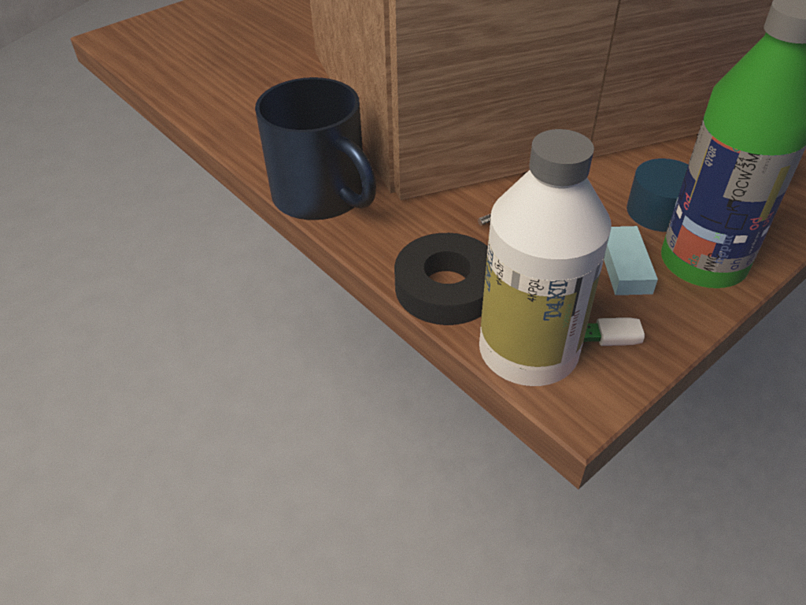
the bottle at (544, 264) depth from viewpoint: 367 mm.
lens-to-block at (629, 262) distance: 493 mm.
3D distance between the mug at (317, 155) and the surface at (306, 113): 73 mm.
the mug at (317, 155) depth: 511 mm.
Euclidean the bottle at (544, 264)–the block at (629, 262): 152 mm.
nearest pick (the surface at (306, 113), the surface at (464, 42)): The surface at (464, 42).
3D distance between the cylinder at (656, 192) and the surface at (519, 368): 186 mm.
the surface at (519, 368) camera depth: 430 mm.
